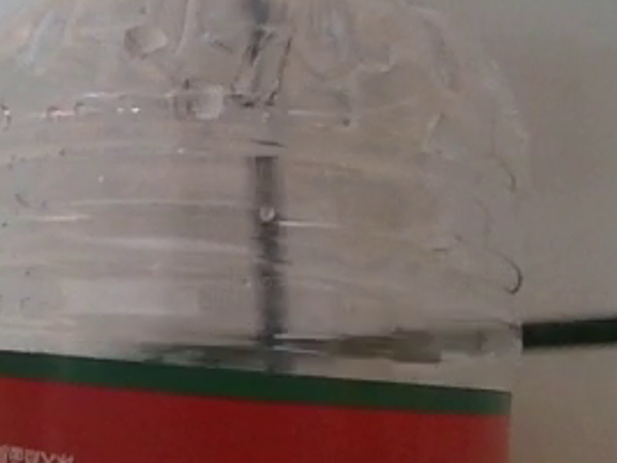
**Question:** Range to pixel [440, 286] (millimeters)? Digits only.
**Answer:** 84

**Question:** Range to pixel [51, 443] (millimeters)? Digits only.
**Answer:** 71

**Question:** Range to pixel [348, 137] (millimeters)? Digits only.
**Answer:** 81

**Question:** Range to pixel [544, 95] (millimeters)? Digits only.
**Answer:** 131

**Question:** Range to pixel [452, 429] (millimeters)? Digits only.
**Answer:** 81

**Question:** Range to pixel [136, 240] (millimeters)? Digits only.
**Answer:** 75

